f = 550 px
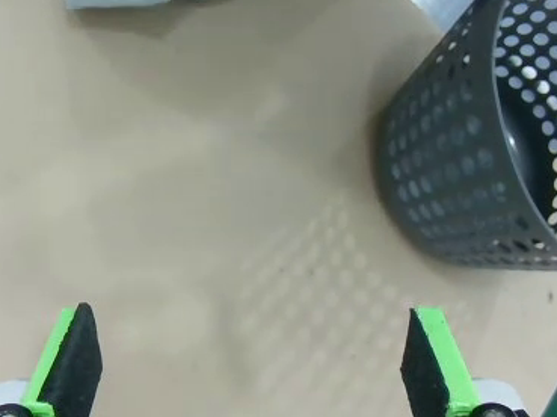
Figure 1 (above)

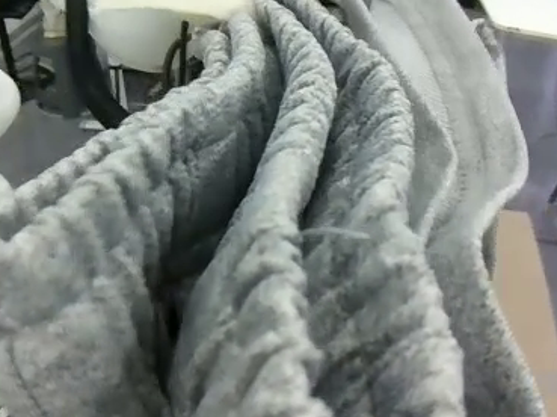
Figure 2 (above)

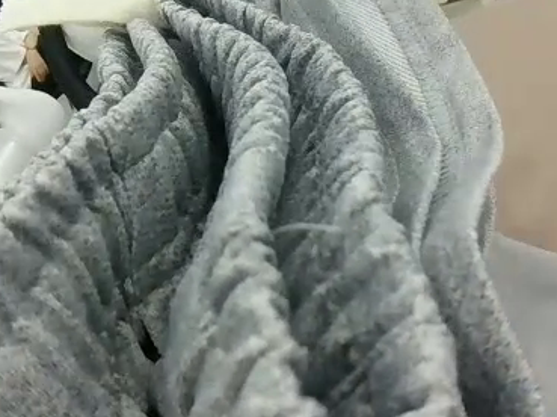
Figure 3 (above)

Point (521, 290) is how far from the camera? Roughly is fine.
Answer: 41cm
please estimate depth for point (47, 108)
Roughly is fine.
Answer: 73cm
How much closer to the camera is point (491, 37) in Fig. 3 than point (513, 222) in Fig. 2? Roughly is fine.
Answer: 19cm
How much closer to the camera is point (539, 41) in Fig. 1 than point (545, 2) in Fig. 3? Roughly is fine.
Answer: 15cm
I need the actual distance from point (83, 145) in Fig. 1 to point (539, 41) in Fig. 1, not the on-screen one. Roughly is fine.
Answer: 42cm
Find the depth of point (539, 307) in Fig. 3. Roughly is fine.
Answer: 39cm
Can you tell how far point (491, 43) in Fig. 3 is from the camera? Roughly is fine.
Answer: 62cm
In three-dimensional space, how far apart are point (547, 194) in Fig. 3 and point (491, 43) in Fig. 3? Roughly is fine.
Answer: 26cm
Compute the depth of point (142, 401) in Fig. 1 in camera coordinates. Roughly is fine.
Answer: 40cm
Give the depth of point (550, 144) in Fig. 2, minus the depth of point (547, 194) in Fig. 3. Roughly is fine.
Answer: 210cm
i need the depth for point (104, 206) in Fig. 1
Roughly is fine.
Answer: 42cm
